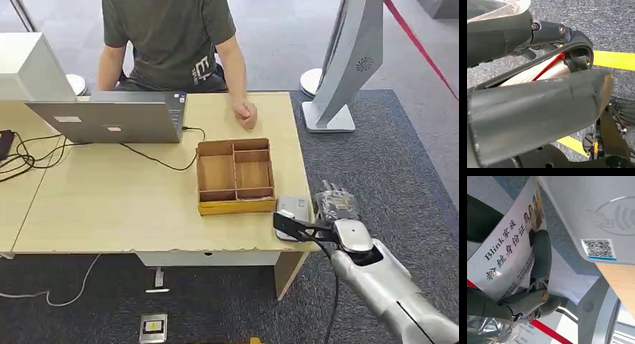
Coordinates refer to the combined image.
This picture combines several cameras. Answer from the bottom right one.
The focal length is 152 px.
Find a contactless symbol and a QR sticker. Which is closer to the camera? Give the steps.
Contactless symbol: at (627, 214), depth ≈ 8.0 cm
QR sticker: at (598, 248), depth ≈ 11.3 cm
Comparison: 8.0 < 11.3
Closer: contactless symbol
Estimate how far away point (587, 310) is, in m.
1.173
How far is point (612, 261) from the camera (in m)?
0.119
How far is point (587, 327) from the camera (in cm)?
110.6
